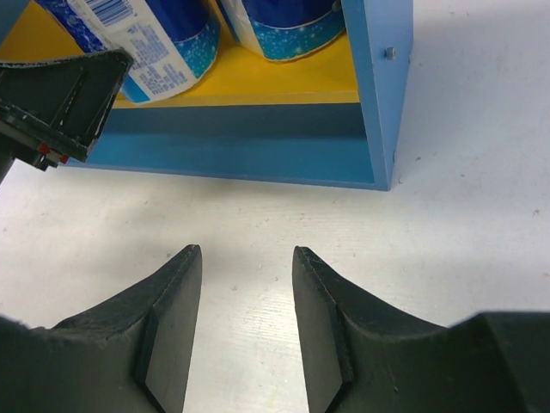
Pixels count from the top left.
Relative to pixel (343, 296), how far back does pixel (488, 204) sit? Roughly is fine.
About 24 cm.
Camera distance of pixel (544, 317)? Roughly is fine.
About 4 cm.
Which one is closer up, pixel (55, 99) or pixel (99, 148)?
Pixel (55, 99).
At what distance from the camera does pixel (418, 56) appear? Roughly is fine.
About 42 cm.
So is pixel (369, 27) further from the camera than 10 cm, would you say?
Yep.
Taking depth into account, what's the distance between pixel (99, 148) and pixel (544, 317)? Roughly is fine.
About 57 cm.
